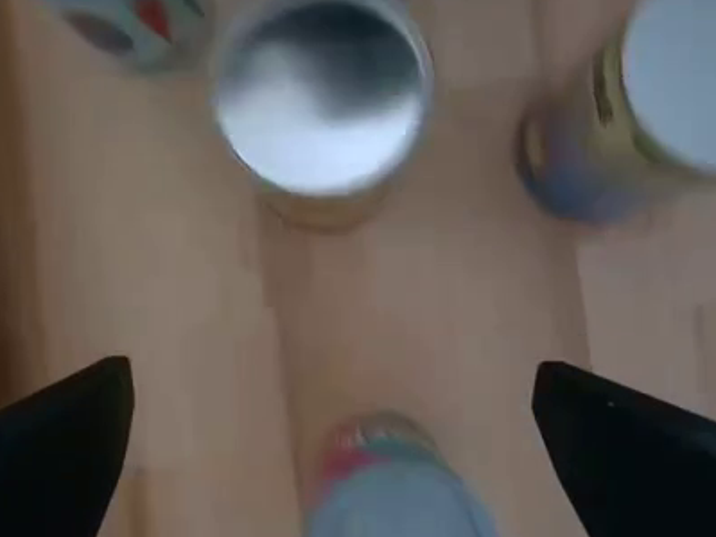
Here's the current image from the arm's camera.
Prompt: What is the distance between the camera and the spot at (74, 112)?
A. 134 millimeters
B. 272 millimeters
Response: B

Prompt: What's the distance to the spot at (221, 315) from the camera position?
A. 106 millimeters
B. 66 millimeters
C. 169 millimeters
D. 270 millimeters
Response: D

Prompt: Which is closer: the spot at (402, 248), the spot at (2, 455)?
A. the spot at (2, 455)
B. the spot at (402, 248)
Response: A

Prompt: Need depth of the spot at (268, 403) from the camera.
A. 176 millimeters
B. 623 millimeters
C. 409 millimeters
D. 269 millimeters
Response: D

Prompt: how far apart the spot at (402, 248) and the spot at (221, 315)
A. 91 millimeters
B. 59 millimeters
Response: A

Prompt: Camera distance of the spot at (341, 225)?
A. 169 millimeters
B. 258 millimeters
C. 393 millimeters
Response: B

